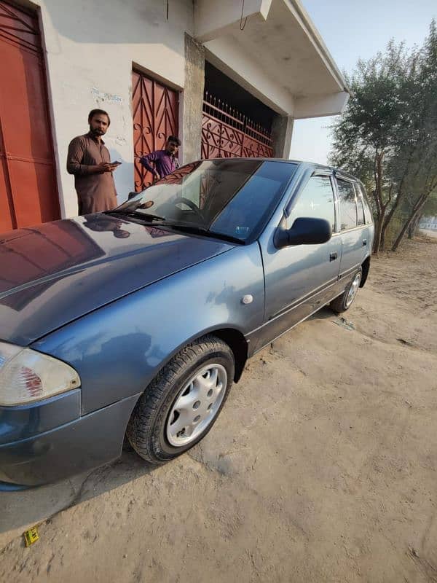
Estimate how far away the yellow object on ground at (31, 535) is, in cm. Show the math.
Edges: (31, 527), (31, 545)
Actual size ≈ 7.4 cm
Size in the image = 545 - 527 = 18 px
Focal length ≈ 280 px
Depth = focal length * actual size / size in the image = 280 * 7.4 / 18 = 115.1 cm
